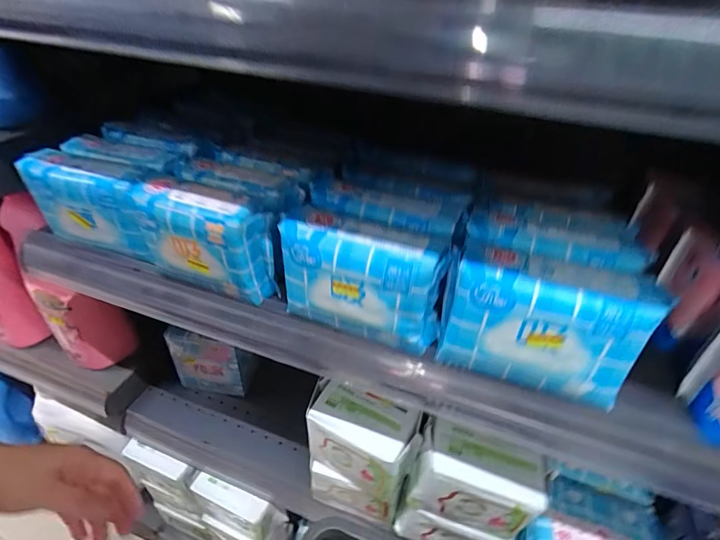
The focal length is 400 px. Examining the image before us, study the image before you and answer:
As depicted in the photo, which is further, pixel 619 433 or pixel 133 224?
pixel 133 224

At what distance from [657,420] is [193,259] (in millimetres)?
377

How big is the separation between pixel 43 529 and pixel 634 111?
131.0cm

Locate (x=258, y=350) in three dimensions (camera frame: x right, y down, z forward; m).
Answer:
(-0.093, 0.074, 0.365)

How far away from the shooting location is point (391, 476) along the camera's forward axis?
421 millimetres

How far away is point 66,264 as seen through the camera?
416 mm

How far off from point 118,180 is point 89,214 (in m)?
0.054

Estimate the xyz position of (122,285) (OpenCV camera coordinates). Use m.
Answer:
(-0.239, 0.015, 0.402)

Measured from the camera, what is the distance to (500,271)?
265 mm

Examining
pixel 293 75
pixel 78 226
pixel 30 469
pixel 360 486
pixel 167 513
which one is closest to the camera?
pixel 293 75

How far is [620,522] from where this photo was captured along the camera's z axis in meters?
0.430

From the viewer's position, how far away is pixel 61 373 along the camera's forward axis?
2.074 feet

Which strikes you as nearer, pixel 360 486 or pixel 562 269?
pixel 562 269

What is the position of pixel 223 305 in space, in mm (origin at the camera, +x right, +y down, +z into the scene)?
(-126, 33, 369)

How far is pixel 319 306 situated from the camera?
0.324 m

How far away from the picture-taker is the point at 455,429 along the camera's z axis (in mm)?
414

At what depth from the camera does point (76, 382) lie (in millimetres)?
620

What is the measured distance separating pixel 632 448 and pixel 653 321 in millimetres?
108

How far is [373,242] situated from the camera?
0.285 metres

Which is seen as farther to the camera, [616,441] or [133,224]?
[133,224]

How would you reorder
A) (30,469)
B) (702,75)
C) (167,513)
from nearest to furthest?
(702,75) < (30,469) < (167,513)

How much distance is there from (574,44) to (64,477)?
0.443 m

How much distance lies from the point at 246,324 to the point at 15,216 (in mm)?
380
